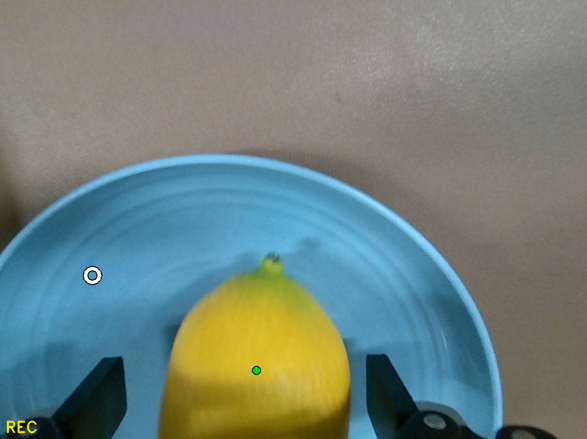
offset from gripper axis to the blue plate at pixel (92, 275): 6.2 centimeters to the left; 3.4 centimeters up
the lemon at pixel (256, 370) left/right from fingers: 0.5 centimeters to the right
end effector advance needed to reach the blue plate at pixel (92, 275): 0.6 centimeters
